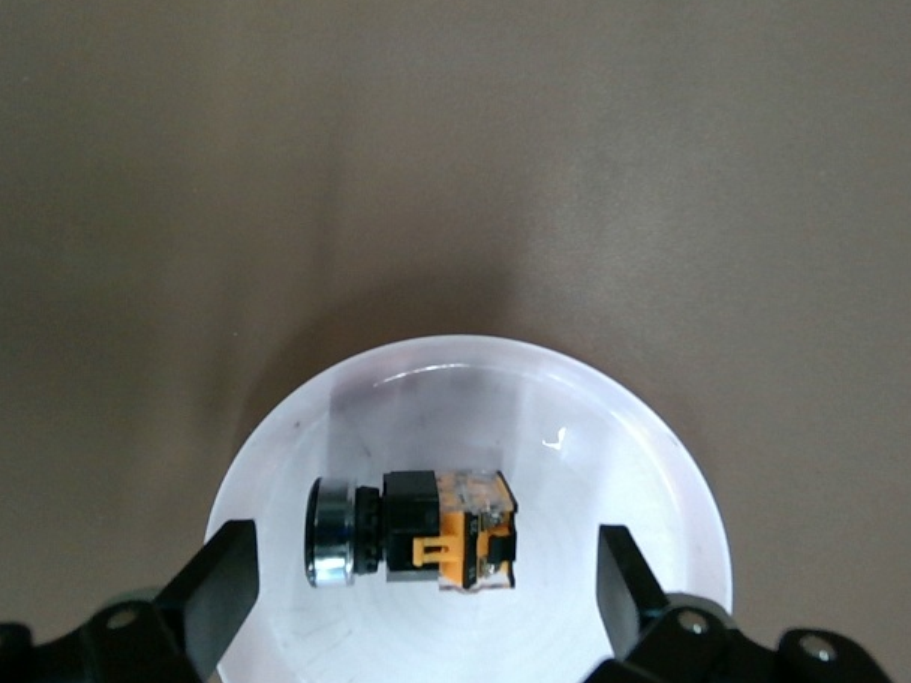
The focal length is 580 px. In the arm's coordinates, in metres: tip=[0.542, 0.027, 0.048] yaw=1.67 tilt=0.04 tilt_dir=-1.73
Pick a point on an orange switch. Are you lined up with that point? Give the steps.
Orange switch: at (415, 529)
Going straight down, the gripper lands at: (439, 508)
Error right in the picture ~ -0.007 m
Error up in the picture ~ -0.005 m
Picture right, in the arm's axes = (cos(yaw), sin(yaw)) = (cos(1.67), sin(1.67)) = (-0.099, 0.995)
Picture up, in the arm's axes = (-sin(yaw), cos(yaw)) = (-0.995, -0.099)
Move = error right * picture right + error up * picture up = -0.007 * (-0.099, 0.995) + (-0.005) * (-0.995, -0.099) = (0.006, -0.006) m
New position = tip + move = (0.542, 0.027) + (0.006, -0.006) = (0.548, 0.021) m
Length of the move = sqrt(0.006**2 + (-0.006)**2) = 0.008 m
Lined up (within 0.02 m)? 0.008 < 0.02, so yes
